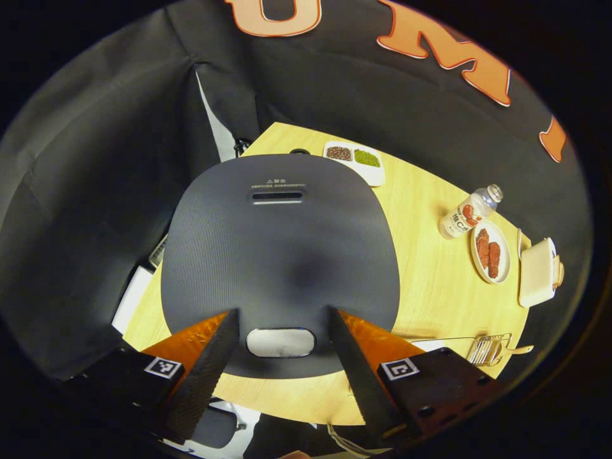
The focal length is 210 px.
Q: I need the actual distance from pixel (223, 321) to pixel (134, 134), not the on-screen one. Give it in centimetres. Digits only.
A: 74.5
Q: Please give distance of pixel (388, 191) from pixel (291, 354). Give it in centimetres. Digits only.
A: 46.5
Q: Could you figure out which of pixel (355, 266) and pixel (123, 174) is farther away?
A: pixel (123, 174)
